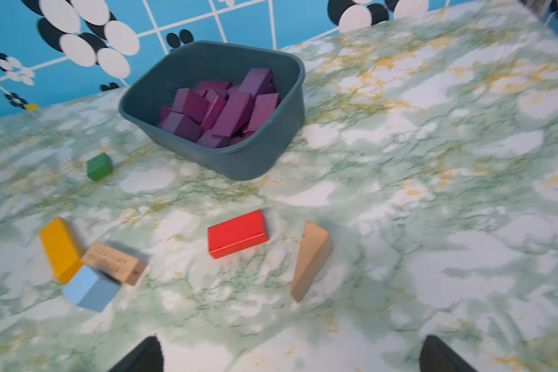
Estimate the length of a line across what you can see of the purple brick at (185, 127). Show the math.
Real size ≈ 4.6 cm
Endpoints: (166, 119), (201, 134)
Size in the image = √((201 - 166)² + (134 - 119)²) = 38 px
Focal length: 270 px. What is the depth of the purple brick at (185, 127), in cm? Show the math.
Distance = focal length × real size / size in the image = 270 × 4.6 / 38 = 32.7 cm
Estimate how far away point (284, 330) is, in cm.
22.7
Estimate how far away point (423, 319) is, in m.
0.211
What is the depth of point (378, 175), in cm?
29.2
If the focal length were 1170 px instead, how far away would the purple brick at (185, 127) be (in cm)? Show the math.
Distance = focal length × real size / size in the image = 1170 × 4.6 / 38 = 141.6 cm
